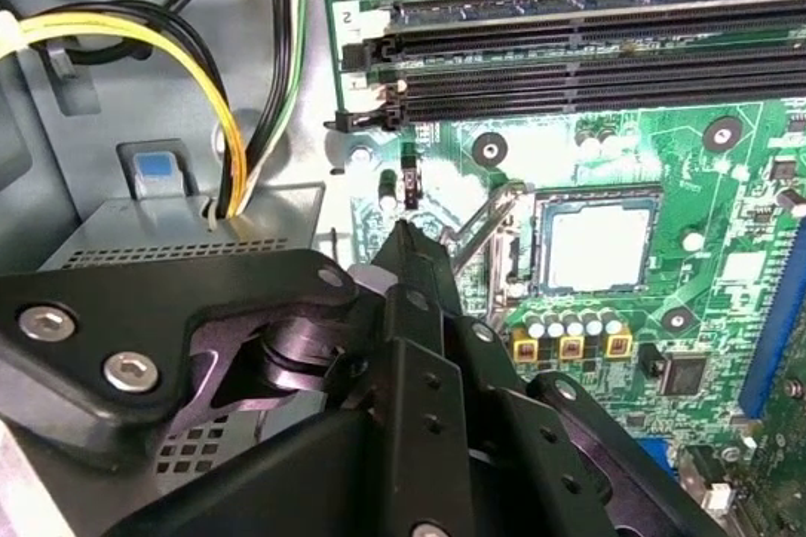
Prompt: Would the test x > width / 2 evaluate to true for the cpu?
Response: yes

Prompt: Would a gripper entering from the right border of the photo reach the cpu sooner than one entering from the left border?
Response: yes

